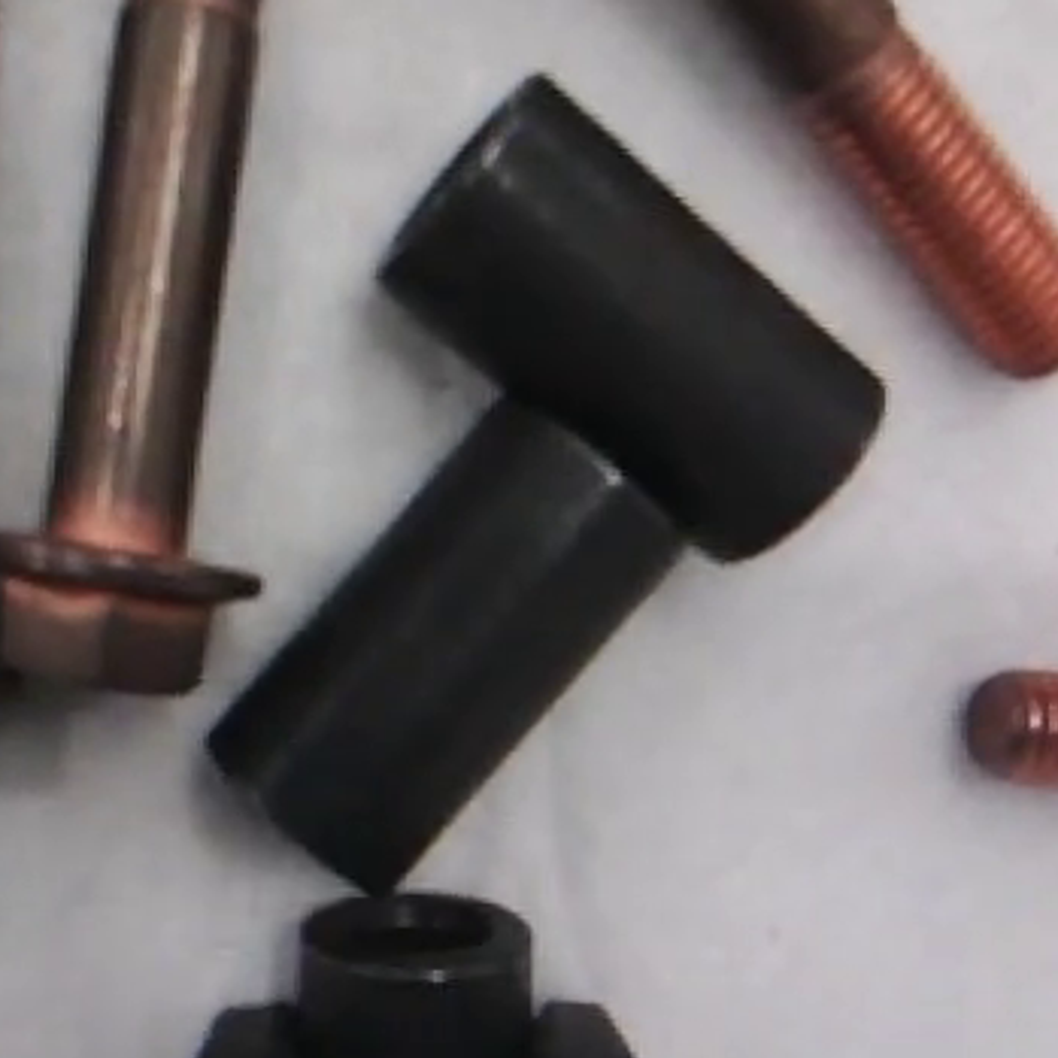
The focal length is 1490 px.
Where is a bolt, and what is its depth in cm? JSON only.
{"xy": [104, 604], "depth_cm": 9.8}
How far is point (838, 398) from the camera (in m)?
0.104
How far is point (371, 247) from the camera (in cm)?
11.0
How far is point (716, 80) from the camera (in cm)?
11.2
